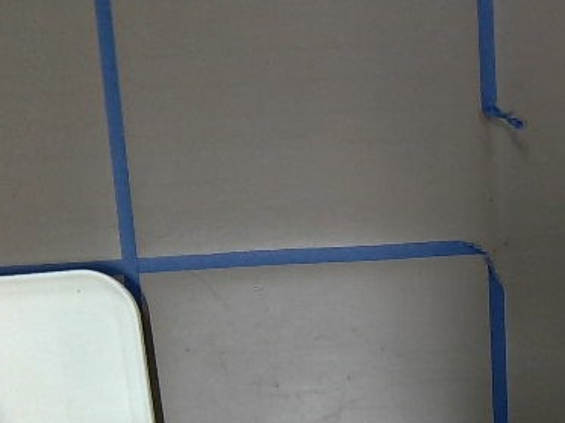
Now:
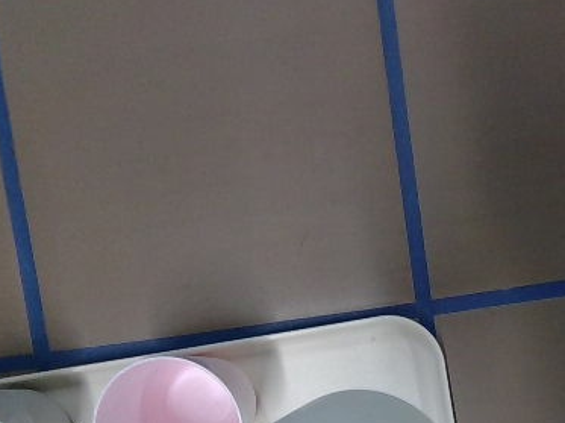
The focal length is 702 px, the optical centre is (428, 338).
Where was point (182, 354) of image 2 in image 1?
out of view
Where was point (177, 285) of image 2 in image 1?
out of view
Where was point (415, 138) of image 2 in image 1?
[125, 101]
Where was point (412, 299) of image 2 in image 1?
[118, 256]
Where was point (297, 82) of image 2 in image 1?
[12, 37]
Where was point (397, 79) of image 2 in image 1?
[109, 42]
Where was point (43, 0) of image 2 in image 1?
out of view
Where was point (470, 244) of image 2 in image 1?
[176, 208]
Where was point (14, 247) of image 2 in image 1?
out of view
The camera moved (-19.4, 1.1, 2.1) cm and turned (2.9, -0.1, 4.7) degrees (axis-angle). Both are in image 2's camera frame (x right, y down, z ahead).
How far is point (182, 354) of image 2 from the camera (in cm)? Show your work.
Match in image 1: out of view, so can't triangulate
Depth by eye ~ 43.2 cm
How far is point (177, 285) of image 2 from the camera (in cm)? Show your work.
Match in image 1: out of view, so can't triangulate
Depth by eye ~ 43.4 cm
